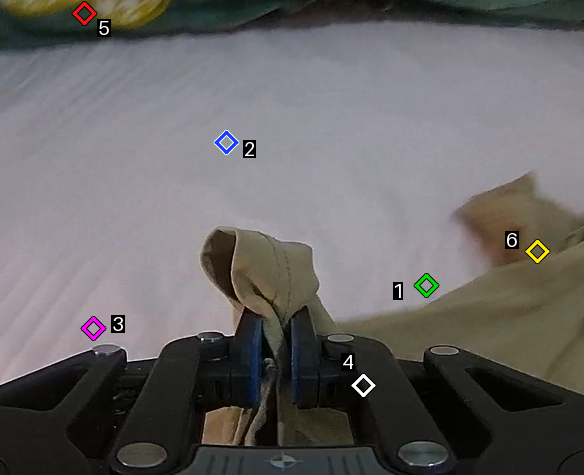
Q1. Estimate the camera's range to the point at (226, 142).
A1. In camera coordinates, the point at (226, 142) has a depth of 16.9 inches.

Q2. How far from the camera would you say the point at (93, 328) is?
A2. From the viewpoint of this photo, the point at (93, 328) is 11.3 inches away.

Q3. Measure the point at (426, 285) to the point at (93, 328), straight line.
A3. Going straight from the point at (426, 285) to the point at (93, 328) covers 9.2 inches.

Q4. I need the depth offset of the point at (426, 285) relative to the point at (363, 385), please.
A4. The difference in camera distance, the point at (426, 285) minus the point at (363, 385), is 10.1 inches.

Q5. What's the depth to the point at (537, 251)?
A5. The point at (537, 251) has a depth from the camera of 13.6 inches.

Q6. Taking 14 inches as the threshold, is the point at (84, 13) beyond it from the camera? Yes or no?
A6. yes

